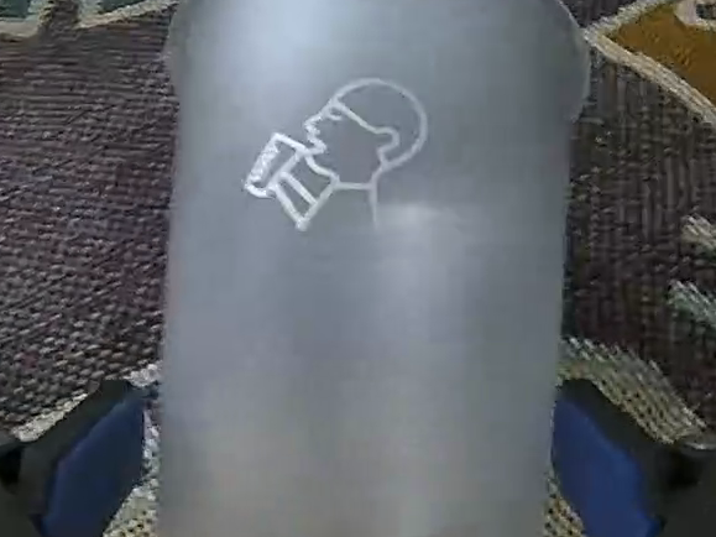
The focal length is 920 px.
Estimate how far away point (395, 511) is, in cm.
11.0
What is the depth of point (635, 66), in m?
0.239
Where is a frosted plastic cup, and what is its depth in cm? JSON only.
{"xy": [383, 95], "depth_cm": 12.8}
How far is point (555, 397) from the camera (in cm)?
12.5
